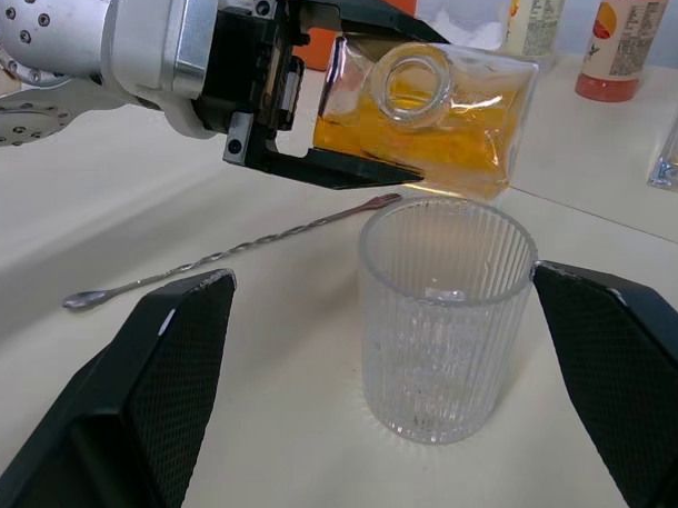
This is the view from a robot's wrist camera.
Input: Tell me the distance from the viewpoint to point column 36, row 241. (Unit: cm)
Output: It's about 32.9 centimeters away.
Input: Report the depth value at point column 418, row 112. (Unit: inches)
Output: That's 7.2 inches.
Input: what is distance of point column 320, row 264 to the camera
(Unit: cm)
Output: Maybe 29.3 centimeters.
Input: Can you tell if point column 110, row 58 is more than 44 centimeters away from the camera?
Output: no
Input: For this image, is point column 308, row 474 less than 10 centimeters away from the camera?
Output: no
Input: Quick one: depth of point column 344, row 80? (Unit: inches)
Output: Around 7.4 inches.
